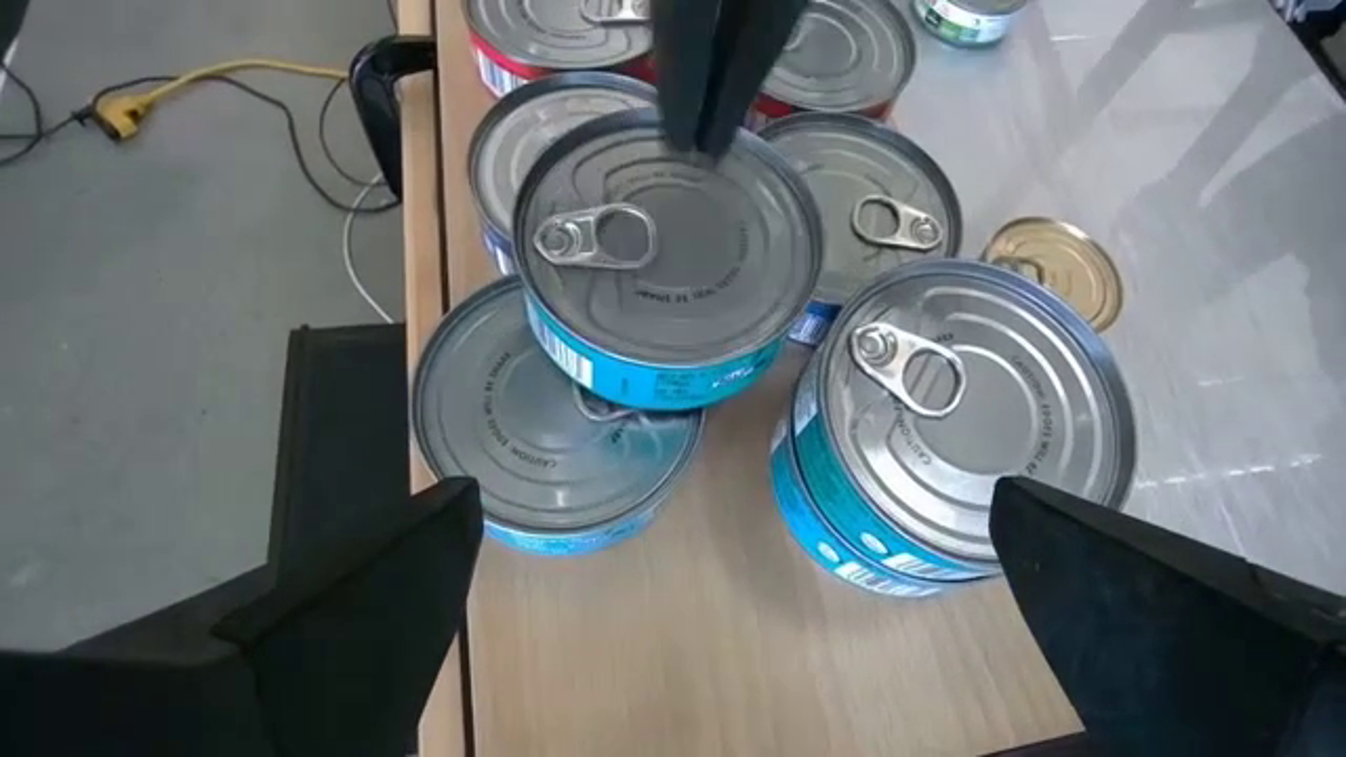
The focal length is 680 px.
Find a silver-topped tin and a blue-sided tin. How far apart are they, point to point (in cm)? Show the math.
Silver-topped tin: at (880, 188), depth: about 24.6 cm
Blue-sided tin: at (960, 392), depth: about 17.8 cm
Difference in the image plane: about 7.3 cm
Depth difference = 24.6 - 17.8 = 6.8 cm
Straight-line distance = sqrt(difference in the image plane^2 + depth difference^2) = sqrt(7.3^2 + 6.8^2) = 10.0 cm
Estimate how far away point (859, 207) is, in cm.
24.0
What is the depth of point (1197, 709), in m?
0.070
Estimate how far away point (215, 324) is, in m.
1.227
